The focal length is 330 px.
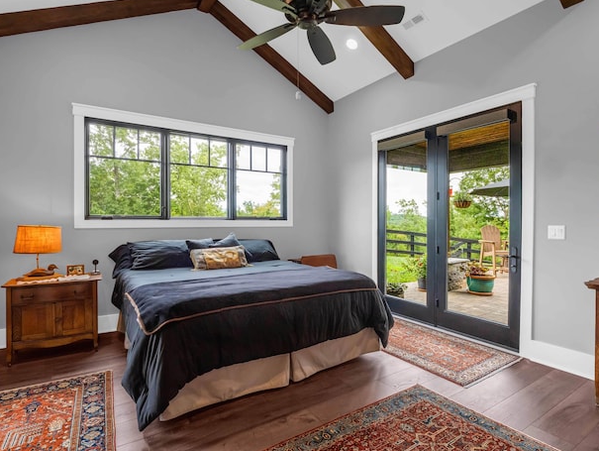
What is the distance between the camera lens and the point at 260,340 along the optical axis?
2193mm

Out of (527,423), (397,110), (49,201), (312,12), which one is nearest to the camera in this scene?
(527,423)

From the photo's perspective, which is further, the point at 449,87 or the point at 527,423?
the point at 449,87

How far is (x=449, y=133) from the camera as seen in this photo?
3690 millimetres

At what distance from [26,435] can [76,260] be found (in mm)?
2064

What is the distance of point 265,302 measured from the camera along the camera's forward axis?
2.29 m

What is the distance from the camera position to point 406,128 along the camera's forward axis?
421 centimetres

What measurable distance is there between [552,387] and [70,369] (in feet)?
12.4

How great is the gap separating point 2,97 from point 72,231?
141cm

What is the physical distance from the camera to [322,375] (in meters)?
2.62

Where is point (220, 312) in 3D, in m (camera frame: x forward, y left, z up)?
(2.11, 0.50, -0.55)

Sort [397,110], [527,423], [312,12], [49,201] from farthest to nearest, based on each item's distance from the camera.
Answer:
[397,110], [49,201], [312,12], [527,423]

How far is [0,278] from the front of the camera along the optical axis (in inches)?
127

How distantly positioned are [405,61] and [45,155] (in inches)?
162

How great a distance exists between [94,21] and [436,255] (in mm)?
4542

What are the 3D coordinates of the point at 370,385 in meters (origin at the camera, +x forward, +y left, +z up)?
(2.47, -0.53, -1.19)

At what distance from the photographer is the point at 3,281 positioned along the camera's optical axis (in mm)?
3233

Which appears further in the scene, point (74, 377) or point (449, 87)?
point (449, 87)

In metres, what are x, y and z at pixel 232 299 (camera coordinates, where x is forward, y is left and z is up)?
(2.20, 0.45, -0.49)

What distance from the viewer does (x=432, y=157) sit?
3.91 meters

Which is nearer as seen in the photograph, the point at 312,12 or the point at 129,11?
the point at 312,12

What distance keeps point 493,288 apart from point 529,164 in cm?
127

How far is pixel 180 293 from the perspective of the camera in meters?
2.22
